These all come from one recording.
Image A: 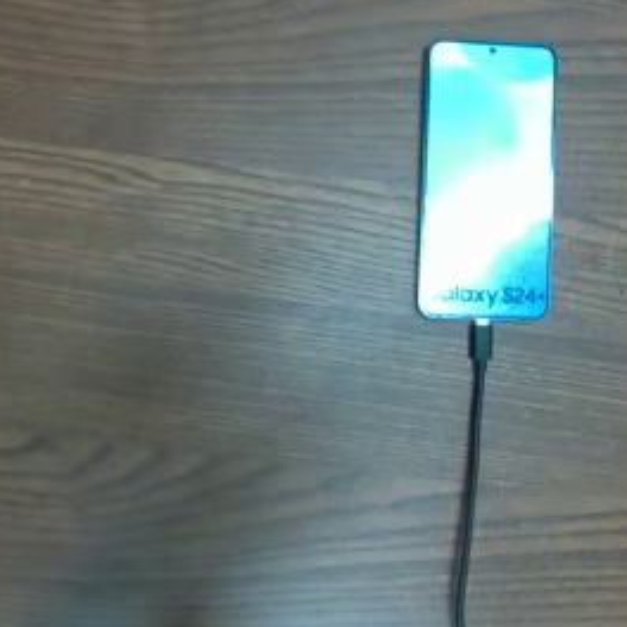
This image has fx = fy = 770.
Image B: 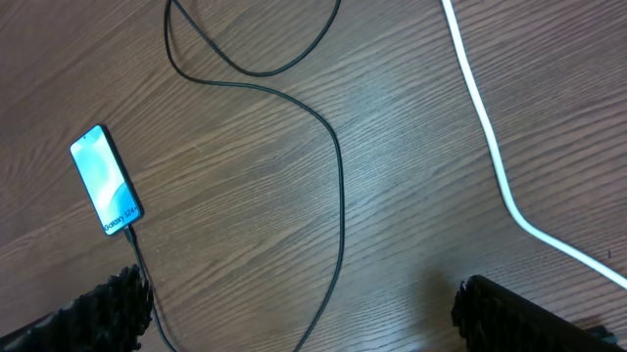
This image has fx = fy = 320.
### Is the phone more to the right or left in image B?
left

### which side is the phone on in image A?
right

